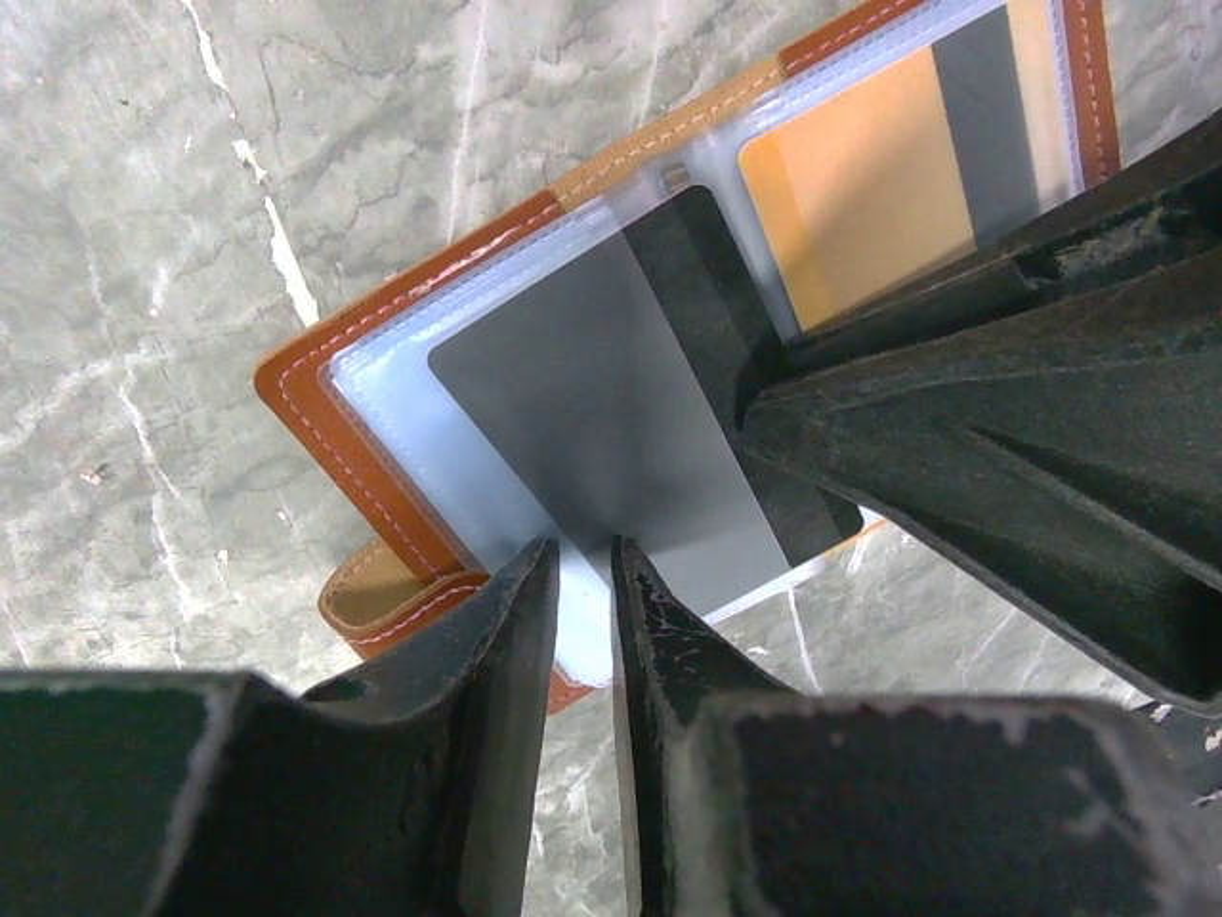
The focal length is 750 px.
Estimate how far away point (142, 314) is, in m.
0.117
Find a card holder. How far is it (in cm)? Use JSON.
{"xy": [905, 100], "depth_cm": 12.6}
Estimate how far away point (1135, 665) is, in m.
0.108
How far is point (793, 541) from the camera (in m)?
0.163
